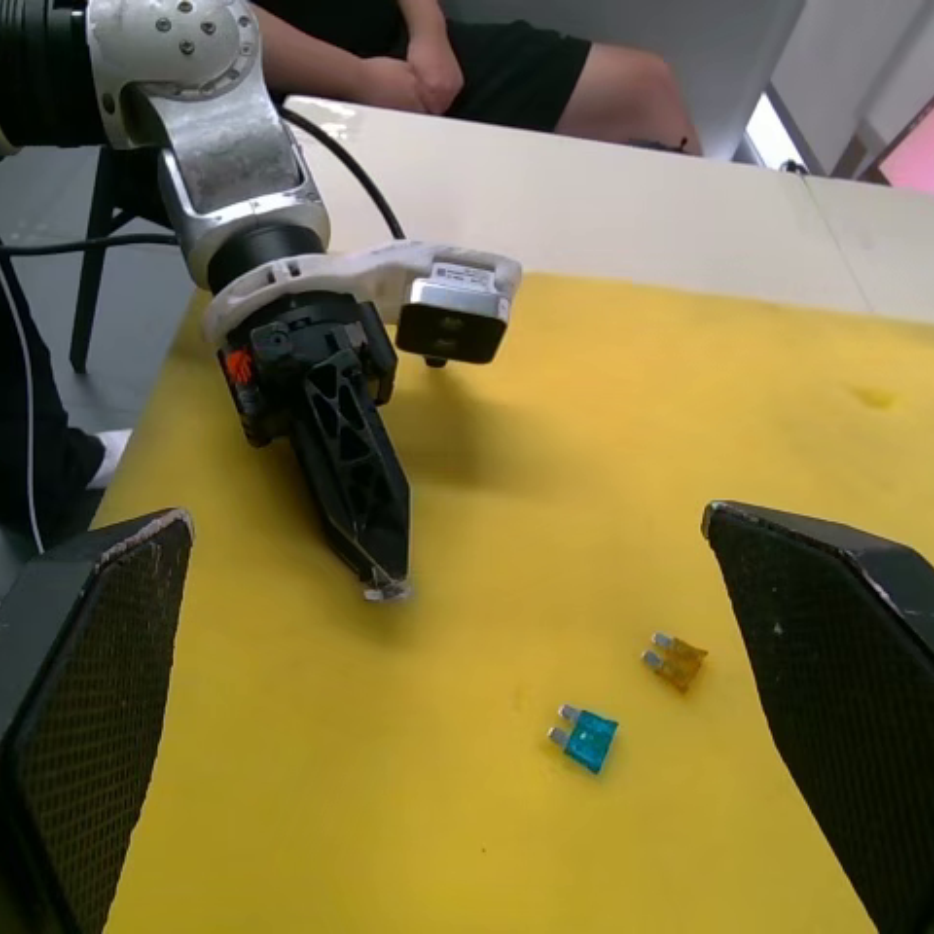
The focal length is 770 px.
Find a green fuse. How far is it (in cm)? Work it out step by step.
Location: (588, 738)
Opposite edges: (556, 728), (607, 748)
Apparent size = sqrt((607 - 556)^2 + (748 - 728)^2) = 55 px
Physical size: about 1.7 cm
Distance from the camera = focal length * physical size / apparent size = 770 * 1.7 / 55 = 23.8 cm
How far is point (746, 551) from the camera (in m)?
0.092
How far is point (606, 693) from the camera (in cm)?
26.0
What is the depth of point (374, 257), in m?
0.281
